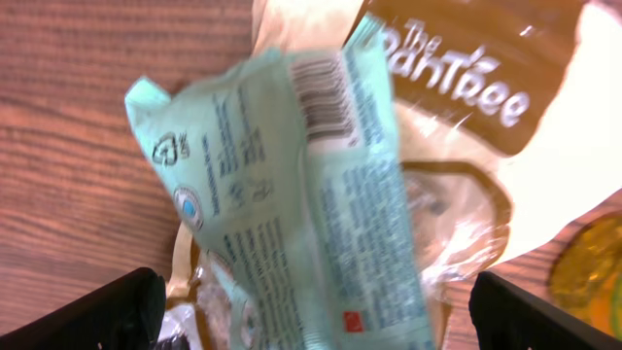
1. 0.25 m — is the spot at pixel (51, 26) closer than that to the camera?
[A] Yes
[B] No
A
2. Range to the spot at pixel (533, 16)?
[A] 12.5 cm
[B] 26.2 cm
A
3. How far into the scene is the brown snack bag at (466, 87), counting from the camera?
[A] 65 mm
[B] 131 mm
B
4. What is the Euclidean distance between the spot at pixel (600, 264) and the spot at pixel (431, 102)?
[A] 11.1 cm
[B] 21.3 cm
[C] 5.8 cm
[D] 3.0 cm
A
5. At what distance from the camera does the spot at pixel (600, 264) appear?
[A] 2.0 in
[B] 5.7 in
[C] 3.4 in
B
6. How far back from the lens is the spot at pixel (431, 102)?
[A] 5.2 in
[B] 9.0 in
A
